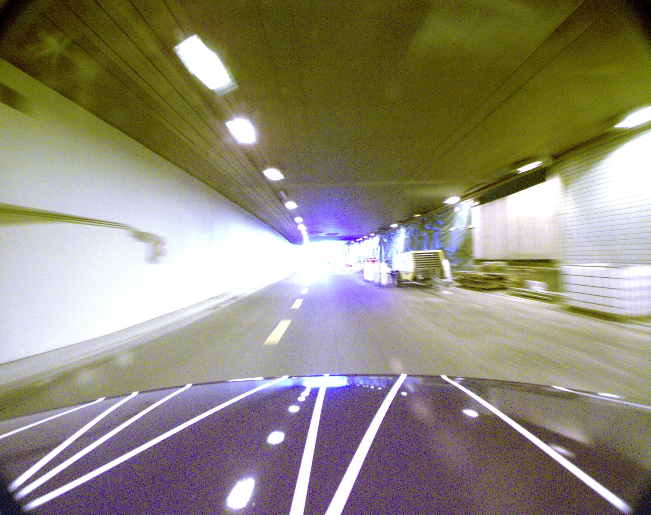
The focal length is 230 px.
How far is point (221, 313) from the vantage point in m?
7.37

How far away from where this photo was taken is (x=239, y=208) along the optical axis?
39.3ft

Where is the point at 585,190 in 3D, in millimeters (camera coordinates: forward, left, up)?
(6345, -7192, 1935)

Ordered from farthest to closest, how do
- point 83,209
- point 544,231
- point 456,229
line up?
point 456,229, point 544,231, point 83,209

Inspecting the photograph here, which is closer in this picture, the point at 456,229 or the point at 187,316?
the point at 187,316

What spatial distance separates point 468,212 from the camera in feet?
37.5

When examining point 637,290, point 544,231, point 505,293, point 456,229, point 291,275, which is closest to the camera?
point 637,290

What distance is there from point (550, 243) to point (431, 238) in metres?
8.06

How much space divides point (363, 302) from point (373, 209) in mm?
7197

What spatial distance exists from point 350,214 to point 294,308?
913 cm

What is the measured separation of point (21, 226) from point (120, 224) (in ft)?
4.76

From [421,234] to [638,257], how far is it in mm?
11641

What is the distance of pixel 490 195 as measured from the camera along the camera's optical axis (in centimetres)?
1047

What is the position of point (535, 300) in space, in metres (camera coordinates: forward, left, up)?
(7.16, -6.55, -1.28)

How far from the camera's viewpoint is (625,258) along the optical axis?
18.1 ft

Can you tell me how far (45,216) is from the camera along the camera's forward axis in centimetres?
367

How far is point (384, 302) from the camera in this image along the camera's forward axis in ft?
26.7

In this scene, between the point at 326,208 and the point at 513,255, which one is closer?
the point at 513,255

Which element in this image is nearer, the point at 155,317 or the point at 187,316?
the point at 155,317

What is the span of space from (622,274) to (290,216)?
13466 mm

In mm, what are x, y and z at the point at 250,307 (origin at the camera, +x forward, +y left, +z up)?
(8235, 2740, -1700)

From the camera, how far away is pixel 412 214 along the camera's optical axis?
1589 centimetres

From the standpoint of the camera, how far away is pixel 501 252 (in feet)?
30.5
